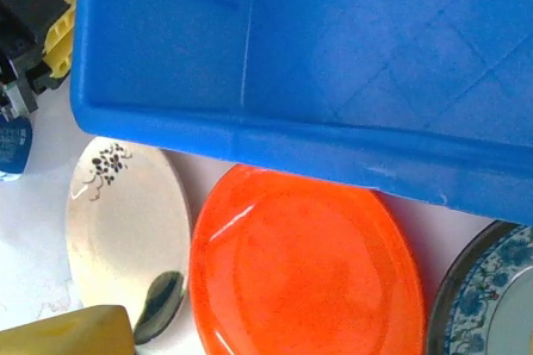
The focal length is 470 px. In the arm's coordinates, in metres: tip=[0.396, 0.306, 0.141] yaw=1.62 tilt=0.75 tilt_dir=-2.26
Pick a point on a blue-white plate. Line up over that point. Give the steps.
Blue-white plate: at (516, 269)
Where the gripper would land: (487, 251)
Gap right in the image: about 0.009 m
Gap up in the image: about -0.007 m
Image right, in the arm's axes = (cos(yaw), sin(yaw)) = (cos(1.62), sin(1.62)) = (-0.049, 0.999)
Image up, in the arm's axes = (-sin(yaw), cos(yaw)) = (-0.999, -0.049)
Move = gap right * image right + gap up * image up = 0.009 * (-0.049, 0.999) + (-0.007) * (-0.999, -0.049) = (0.007, 0.009) m
New position = tip + move = (0.396, 0.306) + (0.007, 0.009) = (0.403, 0.315) m
Length of the move = sqrt(0.007^2 + 0.009^2) = 0.011 m
Lined up to begin with (within 0.02 m)? 0.011 < 0.02, so yes
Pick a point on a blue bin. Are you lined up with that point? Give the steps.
Blue bin: at (472, 43)
Where the gripper would land: (487, 251)
Gap right in the image: about -0.009 m
Gap up in the image: about 0.085 m
Image right, in the arm's axes = (cos(yaw), sin(yaw)) = (cos(1.62), sin(1.62)) = (-0.049, 0.999)
Image up, in the arm's axes = (-sin(yaw), cos(yaw)) = (-0.999, -0.049)
Move = gap right * image right + gap up * image up = -0.009 * (-0.049, 0.999) + 0.085 * (-0.999, -0.049) = (-0.084, -0.013) m
New position = tip + move = (0.396, 0.306) + (-0.084, -0.013) = (0.312, 0.293) m
Length of the move = sqrt((-0.084)^2 + (-0.013)^2) = 0.085 m
Lined up (within 0.02 m)? 0.085 >= 0.02, so no
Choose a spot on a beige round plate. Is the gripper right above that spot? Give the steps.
Beige round plate: at (128, 236)
Where the gripper would land: (487, 251)
Gap right in the image: about -0.263 m
Gap up in the image: about -0.019 m (as if seen from straight overhead; perspective puts the point's pixel above the landing spot)
Image right, in the arm's axes = (cos(yaw), sin(yaw)) = (cos(1.62), sin(1.62)) = (-0.049, 0.999)
Image up, in the arm's axes = (-sin(yaw), cos(yaw)) = (-0.999, -0.049)
Move = gap right * image right + gap up * image up = -0.263 * (-0.049, 0.999) + (-0.019) * (-0.999, -0.049) = (0.032, -0.262) m
New position = tip + move = (0.396, 0.306) + (0.032, -0.262) = (0.428, 0.044) m
Length of the move = sqrt(0.032^2 + (-0.262)^2) = 0.264 m
Lined up (within 0.02 m)? 0.264 >= 0.02, so no
